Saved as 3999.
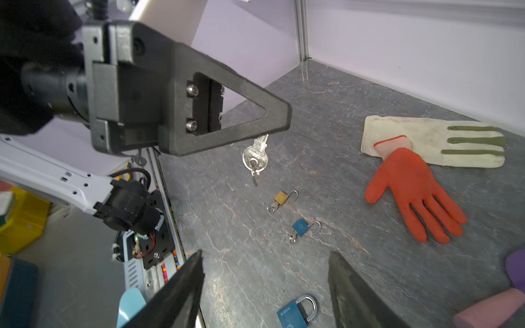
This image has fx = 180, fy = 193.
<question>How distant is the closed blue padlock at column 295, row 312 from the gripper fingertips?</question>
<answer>27.3 cm</answer>
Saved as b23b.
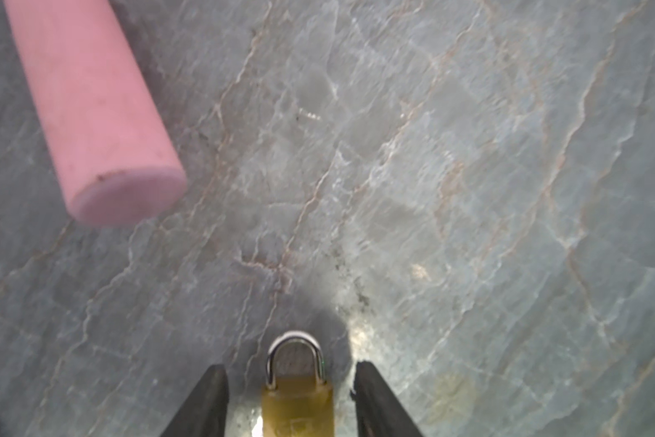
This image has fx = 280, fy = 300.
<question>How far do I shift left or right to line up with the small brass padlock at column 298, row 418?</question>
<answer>right: 0.5 cm</answer>
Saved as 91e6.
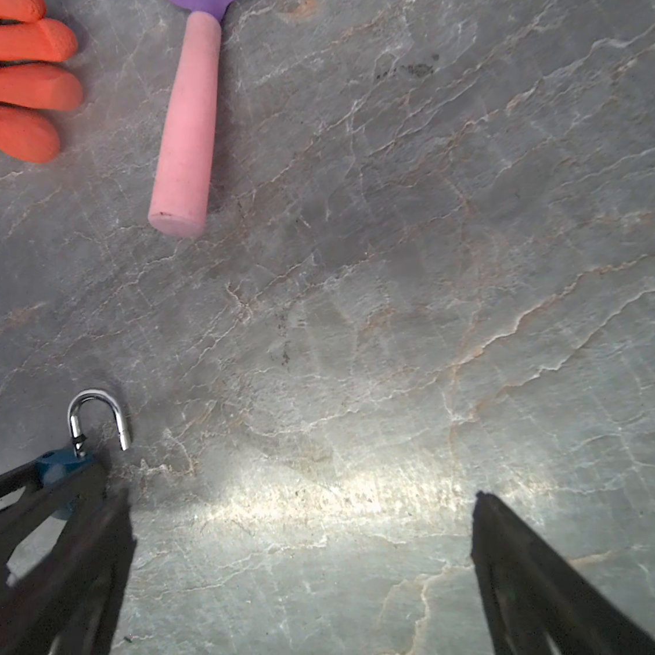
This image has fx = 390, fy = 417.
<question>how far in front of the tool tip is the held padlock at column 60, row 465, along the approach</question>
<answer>9.7 cm</answer>
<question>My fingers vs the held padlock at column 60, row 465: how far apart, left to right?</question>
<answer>left: 13.5 cm</answer>
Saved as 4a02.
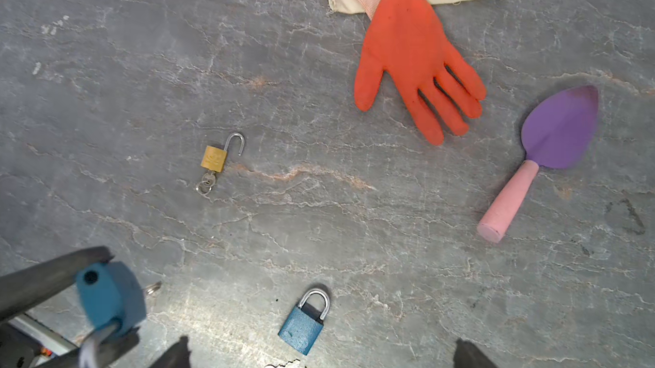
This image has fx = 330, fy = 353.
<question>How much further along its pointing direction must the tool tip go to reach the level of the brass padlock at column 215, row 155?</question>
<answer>28.4 cm</answer>
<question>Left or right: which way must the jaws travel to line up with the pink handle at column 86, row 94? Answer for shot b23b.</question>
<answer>left</answer>
